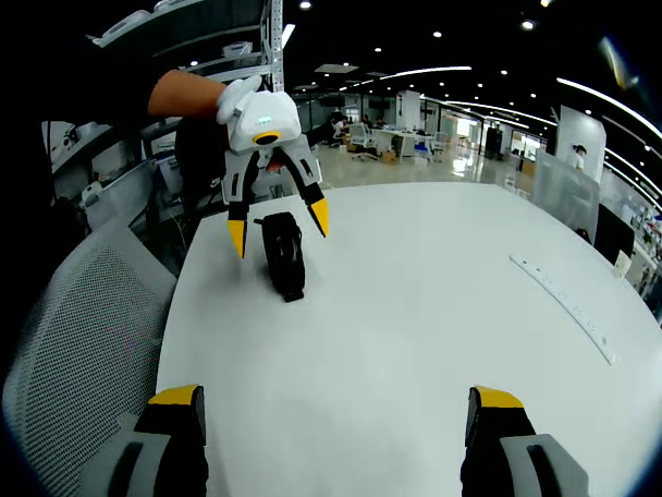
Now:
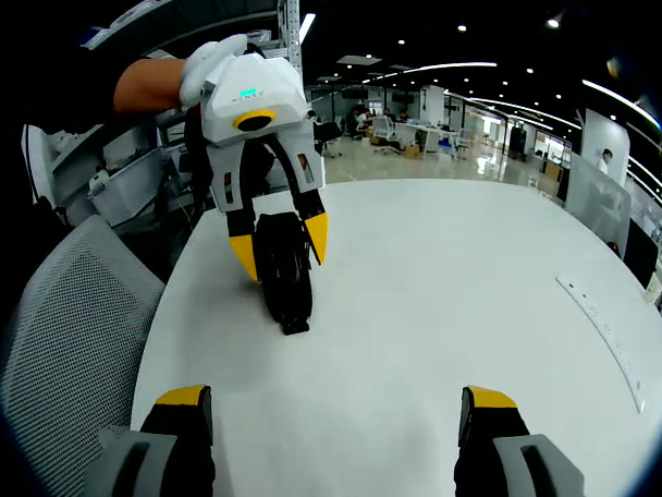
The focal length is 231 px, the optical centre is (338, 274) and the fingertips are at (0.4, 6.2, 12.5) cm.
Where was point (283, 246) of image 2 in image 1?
[286, 235]
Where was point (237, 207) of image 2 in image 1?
[238, 199]
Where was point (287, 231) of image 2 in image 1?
[286, 224]
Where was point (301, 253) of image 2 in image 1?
[296, 241]
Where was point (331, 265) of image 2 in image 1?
[320, 255]
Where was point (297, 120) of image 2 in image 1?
[296, 137]
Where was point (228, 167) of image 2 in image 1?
[237, 169]
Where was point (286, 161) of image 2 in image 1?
[291, 165]
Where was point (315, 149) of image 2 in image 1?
[311, 156]
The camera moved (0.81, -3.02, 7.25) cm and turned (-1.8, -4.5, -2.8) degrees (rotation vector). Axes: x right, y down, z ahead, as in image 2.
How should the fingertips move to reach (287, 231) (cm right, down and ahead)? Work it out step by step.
Same point in image 1: (286, 224)
Lens distortion: too large to triangulate
Depth by eye ≈ 19.7 cm
Right of the camera = (x - centre x) × depth / focal length = (287 - 338) × 19.7 / 231 = -4.3 cm
Down from the camera = (y - centre y) × depth / focal length = (231 - 274) × 19.7 / 231 = -3.7 cm
Offset = (right, down, depth) - fingertips = (-4.3, -3.7, 19.7) - (0.4, 6.2, 12.5) = (-4.7, -9.9, 7.2) cm
If I closed now, would that point be between the fingertips? no
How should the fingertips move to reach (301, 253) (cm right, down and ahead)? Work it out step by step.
Same point in image 1: (296, 241)
Lens distortion: small
Corrected for the turn = (296, 241) rotated by (1.8, 4.5, 2.8) degrees = (316, 232)
Shift in y = 232 - 253 = -21 px
Pixels from centre = 232 - 274 = -42 px
Depth = (focal length × move down - pixels from centre × move ahead) / shift = (231 × (-3.02) - (-42) × 7.25) / (-21) = (-697.62 - (-304.5)) / (-21) = -393.12 / (-21) = 18.7 cm
Right of the camera = (x - centre x) × depth / focal length = (301 - 338) × 18.7 / 231 = -3.0 cm
Down from the camera = (y - centre y) × depth / focal length = (253 - 274) × 18.7 / 231 = -1.7 cm
Offset = (right, down, depth) - fingertips = (-3.0, -1.7, 18.7) - (0.4, 6.2, 12.5) = (-3.4, -7.9, 6.2) cm
If I closed now, would that point be between the fingertips? no
